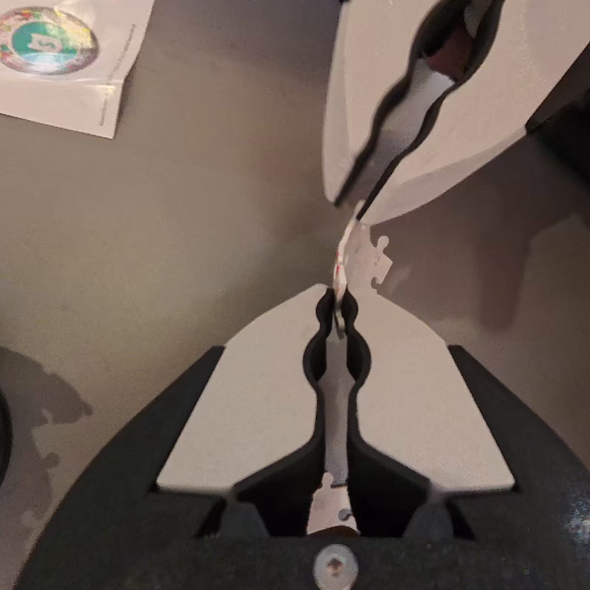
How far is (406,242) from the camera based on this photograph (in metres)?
0.208

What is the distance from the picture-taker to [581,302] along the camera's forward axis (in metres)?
0.213

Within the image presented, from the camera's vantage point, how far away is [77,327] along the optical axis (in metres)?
0.172

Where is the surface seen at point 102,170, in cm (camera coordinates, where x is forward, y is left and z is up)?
(19.5, 9.0, 5.9)

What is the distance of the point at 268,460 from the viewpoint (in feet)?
0.218

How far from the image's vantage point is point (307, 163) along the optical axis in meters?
0.213

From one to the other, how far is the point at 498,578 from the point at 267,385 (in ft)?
0.179

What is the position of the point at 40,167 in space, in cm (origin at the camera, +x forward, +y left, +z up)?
(19.1, 11.5, 5.7)

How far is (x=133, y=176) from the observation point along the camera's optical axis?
19.6 cm

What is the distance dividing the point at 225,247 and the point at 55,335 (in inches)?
3.20

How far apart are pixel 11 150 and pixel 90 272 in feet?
0.224

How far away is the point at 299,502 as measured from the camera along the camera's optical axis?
7.3 centimetres

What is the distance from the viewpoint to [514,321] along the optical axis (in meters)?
0.202

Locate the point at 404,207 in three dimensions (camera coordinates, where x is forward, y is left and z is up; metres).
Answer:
(0.121, -0.038, 0.029)

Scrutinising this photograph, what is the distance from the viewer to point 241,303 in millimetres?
184
